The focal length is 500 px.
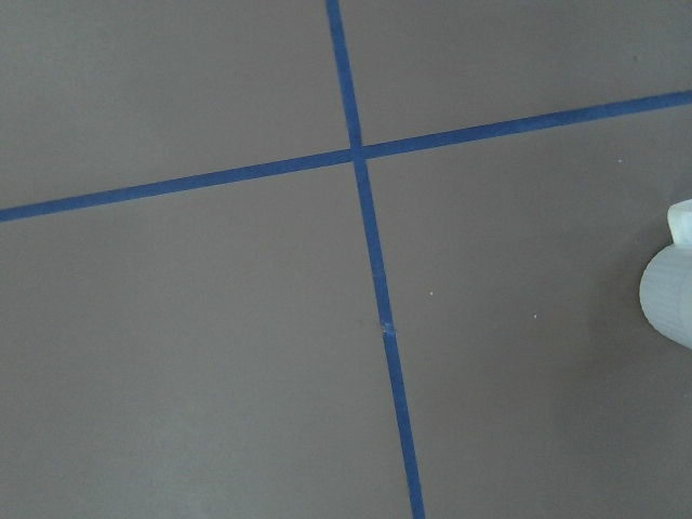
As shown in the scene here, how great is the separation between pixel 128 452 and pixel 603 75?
1.544 feet

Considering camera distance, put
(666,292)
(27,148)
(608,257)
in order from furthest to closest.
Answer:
1. (27,148)
2. (608,257)
3. (666,292)

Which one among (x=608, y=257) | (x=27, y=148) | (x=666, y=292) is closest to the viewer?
(x=666, y=292)

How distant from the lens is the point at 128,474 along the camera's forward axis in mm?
417

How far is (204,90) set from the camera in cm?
38.3

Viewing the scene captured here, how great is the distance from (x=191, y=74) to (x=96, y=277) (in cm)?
17.8

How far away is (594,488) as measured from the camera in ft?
1.27

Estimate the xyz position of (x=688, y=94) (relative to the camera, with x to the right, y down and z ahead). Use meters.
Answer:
(0.243, -0.120, 0.356)

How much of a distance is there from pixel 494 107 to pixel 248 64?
0.611 feet

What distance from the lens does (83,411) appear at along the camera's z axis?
0.41 meters

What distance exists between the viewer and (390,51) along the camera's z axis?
0.37 metres

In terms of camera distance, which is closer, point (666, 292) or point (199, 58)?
point (666, 292)

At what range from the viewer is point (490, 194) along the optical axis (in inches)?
14.72

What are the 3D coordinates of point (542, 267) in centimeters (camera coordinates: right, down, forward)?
(14.6, 0.4, 37.6)

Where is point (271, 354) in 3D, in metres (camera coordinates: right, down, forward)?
(-0.059, 0.073, 0.398)

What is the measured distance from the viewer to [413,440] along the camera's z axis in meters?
0.40

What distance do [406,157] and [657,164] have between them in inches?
7.14

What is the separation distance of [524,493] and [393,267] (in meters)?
0.20

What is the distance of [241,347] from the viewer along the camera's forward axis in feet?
1.31

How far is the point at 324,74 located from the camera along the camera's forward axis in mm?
375

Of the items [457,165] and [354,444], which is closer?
[457,165]

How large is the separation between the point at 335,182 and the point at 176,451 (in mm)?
254
